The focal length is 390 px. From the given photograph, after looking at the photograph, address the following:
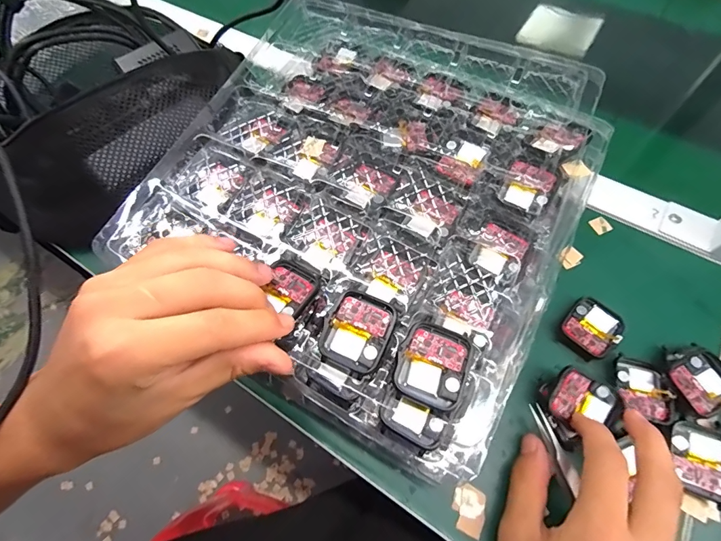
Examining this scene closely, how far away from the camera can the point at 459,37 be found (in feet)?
1.027

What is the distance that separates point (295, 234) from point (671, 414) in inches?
11.30

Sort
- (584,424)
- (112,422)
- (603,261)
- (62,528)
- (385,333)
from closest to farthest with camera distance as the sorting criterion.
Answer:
1. (112,422)
2. (385,333)
3. (584,424)
4. (603,261)
5. (62,528)

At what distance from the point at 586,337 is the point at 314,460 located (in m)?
0.792

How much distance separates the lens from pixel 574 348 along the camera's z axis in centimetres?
30.7

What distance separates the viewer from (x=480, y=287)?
9.50 inches

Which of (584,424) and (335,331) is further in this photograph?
(584,424)

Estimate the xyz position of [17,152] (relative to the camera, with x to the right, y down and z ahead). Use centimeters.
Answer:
(-28.6, -9.9, 31.1)

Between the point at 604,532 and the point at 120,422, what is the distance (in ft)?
0.807

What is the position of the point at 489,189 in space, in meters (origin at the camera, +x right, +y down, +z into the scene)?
(0.090, -0.058, 0.274)

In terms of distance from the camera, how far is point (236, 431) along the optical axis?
0.989 meters

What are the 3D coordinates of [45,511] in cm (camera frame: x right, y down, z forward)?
(-70.7, 53.8, 87.3)

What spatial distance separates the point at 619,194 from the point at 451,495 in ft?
0.999

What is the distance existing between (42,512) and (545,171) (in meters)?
1.202

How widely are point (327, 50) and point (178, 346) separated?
0.289 m

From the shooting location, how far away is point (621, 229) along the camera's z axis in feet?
1.166

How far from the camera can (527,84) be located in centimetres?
29.8

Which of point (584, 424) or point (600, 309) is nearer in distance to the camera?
point (584, 424)

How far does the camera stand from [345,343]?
22.8cm

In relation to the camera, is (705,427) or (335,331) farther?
(705,427)

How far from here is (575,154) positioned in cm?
28.1

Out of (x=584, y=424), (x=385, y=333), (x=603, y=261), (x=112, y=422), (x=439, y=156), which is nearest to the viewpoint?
(x=112, y=422)

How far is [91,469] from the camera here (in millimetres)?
902
